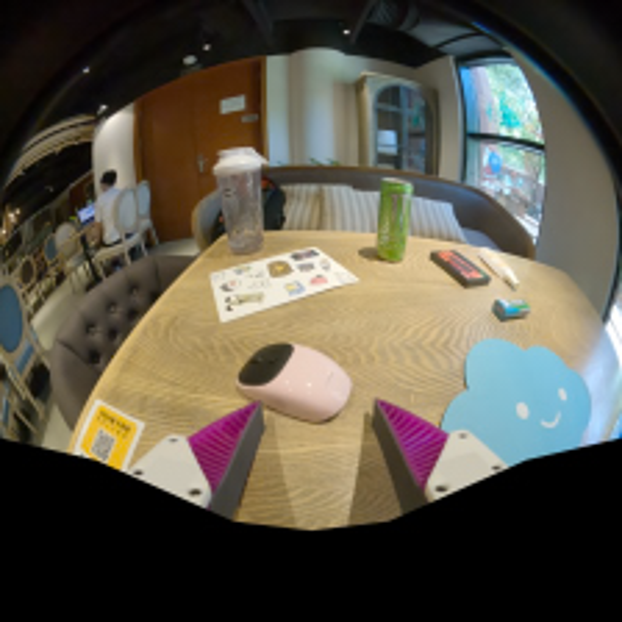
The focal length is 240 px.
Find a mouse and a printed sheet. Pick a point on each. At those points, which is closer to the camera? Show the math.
Mouse: pixel (295, 379), depth ≈ 19.5 cm
Printed sheet: pixel (281, 276), depth ≈ 39.6 cm
Compare the depths: 19.5 < 39.6
Closer to the camera: mouse
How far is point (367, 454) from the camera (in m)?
0.167
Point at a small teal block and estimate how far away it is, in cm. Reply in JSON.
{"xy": [512, 309], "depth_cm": 27.7}
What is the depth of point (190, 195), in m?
2.644
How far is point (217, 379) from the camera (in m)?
0.233
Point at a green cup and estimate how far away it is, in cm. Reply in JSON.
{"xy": [392, 217], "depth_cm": 38.2}
